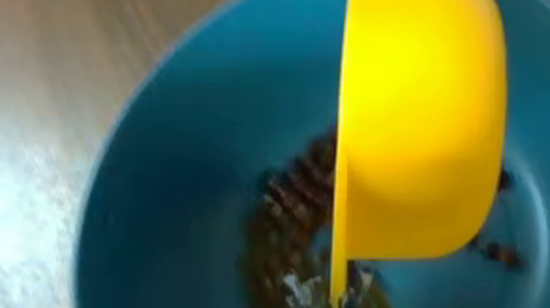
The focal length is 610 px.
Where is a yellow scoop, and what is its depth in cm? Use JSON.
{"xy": [423, 42], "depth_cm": 10.6}
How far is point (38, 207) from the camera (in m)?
0.343
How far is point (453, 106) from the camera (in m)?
0.103
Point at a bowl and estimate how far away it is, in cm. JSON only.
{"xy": [231, 106], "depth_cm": 24.5}
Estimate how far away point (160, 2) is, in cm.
40.3
